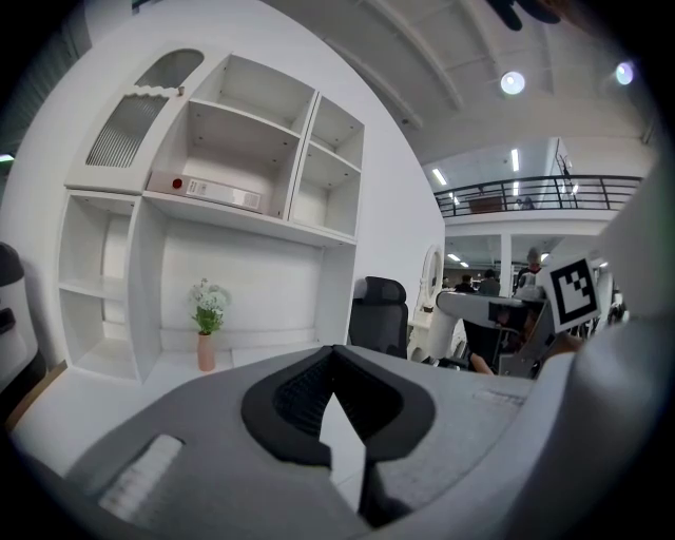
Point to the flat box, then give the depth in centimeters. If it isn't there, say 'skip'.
(207,191), 31.6 cm

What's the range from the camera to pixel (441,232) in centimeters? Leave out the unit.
193.2

